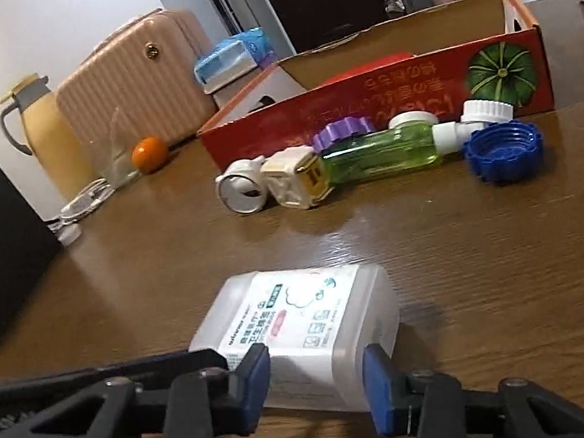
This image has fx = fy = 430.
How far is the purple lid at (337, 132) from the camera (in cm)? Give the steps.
Actual size ≈ 4.9 cm
Edge pixels: (312, 143), (369, 120)
Size in the image = sqrt((369 - 312)^2 + (143 - 120)^2) = 61 px
Distance from the camera = focal length * actual size / size in the image = 430 * 4.9 / 61 = 34.5 cm
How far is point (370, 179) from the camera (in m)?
0.330
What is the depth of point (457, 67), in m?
0.295
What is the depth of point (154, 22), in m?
0.605
